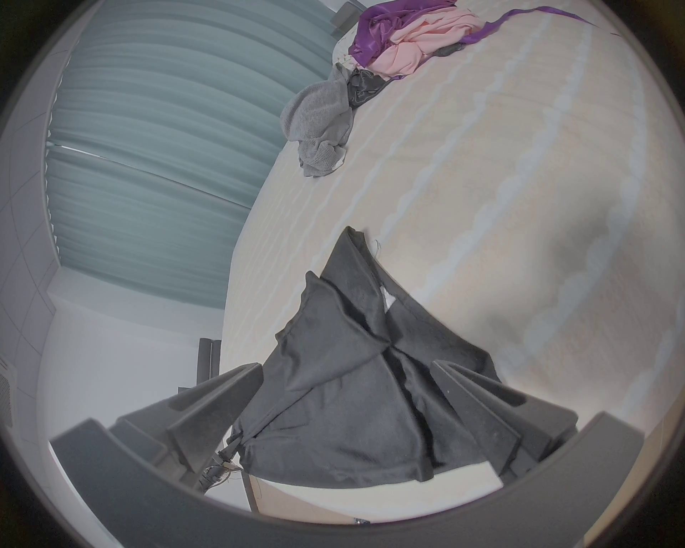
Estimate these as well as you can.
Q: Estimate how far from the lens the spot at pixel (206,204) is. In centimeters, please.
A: The spot at pixel (206,204) sits about 131.8 centimeters away.
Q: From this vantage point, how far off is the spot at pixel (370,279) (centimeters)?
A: Looks like 16.9 centimeters.
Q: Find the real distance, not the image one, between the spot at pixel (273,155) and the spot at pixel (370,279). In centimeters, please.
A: Around 152.3 centimeters.
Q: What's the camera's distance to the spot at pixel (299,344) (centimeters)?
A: It's 23.2 centimeters away.
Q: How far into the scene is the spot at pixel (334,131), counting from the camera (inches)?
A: 11.8 inches from the camera.
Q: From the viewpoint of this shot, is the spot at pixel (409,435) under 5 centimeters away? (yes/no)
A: No
